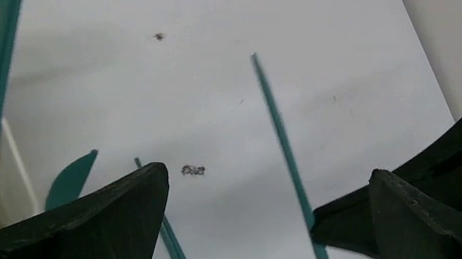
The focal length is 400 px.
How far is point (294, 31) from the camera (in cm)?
61.3
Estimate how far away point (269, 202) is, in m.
0.516
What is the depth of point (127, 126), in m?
0.438
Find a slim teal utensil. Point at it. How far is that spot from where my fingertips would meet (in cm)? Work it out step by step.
Where the fingertips would meet: pixel (266, 172), depth ≈ 14.9 cm
Slim teal utensil: pixel (65, 190), depth ≈ 19.4 cm
Forward = object depth - fingertip depth = 19.4 - 14.9 = 4.5 cm
Right of the fingertips ≈ -10.0 cm
Down from the fingertips ≈ 1.4 cm
Distance = sqrt(forward^2 + right^2 + down^2) = sqrt(4.5^2 + (-10.0)^2 + 1.4^2) = 11.1 cm
